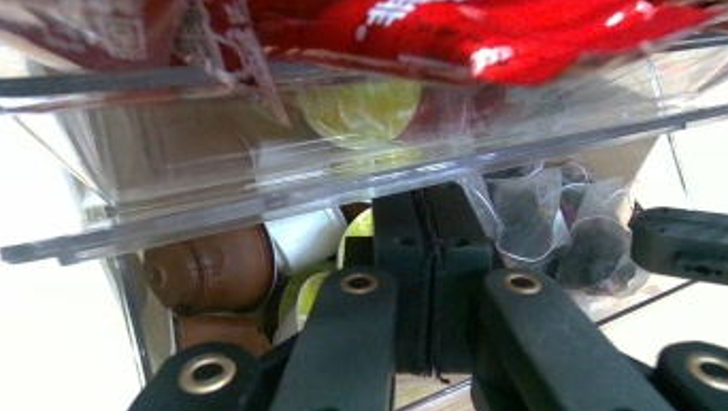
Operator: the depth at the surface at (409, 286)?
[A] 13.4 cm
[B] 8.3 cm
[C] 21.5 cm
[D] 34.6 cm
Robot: B
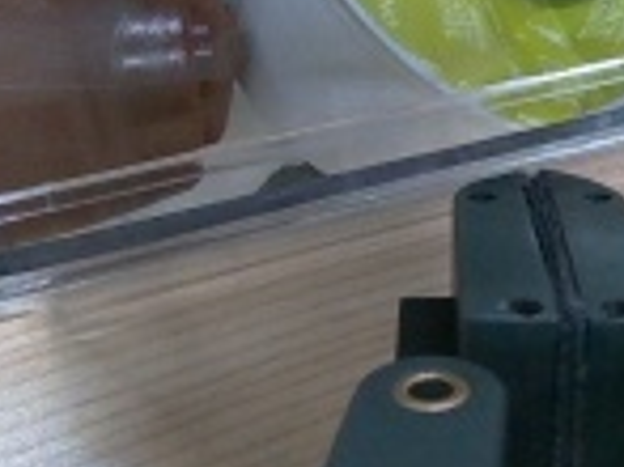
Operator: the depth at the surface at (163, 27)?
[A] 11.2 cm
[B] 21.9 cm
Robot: A
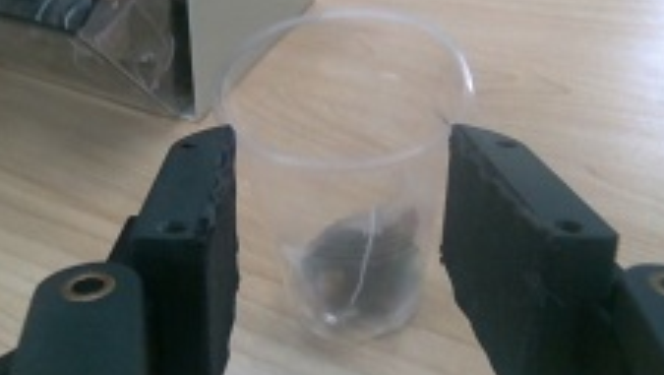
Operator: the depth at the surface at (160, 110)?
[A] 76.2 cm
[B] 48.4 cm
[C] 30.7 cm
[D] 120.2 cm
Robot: C
